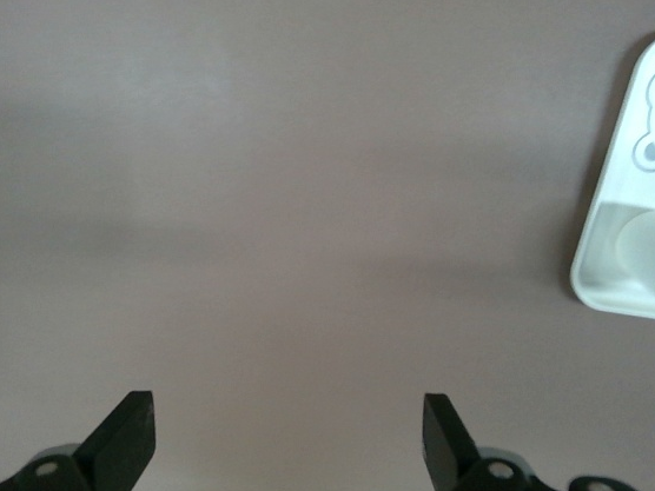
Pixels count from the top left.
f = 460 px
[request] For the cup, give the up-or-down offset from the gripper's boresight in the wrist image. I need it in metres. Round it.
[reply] 0.05 metres up
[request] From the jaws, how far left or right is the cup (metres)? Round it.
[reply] 0.26 metres to the right
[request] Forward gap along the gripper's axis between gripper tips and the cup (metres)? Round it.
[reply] about 0.17 metres
